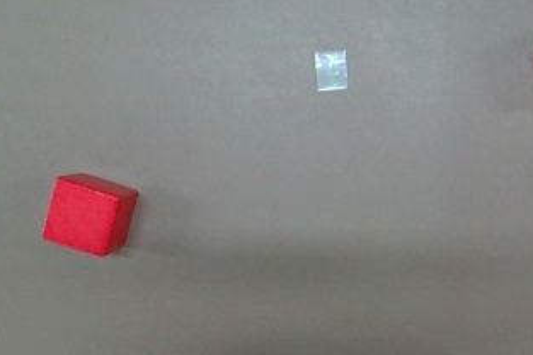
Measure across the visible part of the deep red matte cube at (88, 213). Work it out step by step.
Physical size ≈ 5.8 cm
Edges: (51, 203), (128, 225)
Apparent size = √((128 − 51)² + (225 − 203)²) = 80 px
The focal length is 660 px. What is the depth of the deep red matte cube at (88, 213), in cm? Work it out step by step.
Depth = focal length × physical size ÷ apparent size = 660 × 5.8 ÷ 80 = 47.9 cm
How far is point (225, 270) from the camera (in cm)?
54.7
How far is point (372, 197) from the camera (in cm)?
53.7
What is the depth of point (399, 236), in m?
0.543
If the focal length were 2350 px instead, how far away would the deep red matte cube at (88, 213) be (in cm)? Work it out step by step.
Depth = focal length × physical size ÷ apparent size = 2350 × 5.8 ÷ 80 = 170.4 cm
